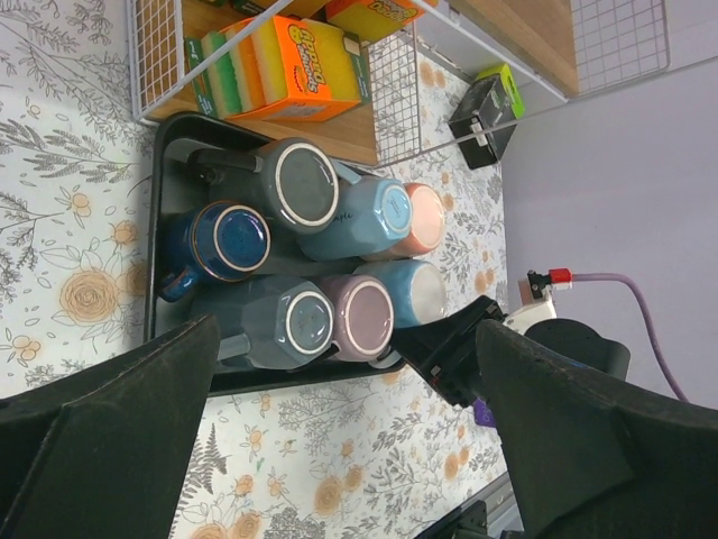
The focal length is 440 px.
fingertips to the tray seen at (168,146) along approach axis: 24.0 centimeters.
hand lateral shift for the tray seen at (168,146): 15.5 centimeters to the left.
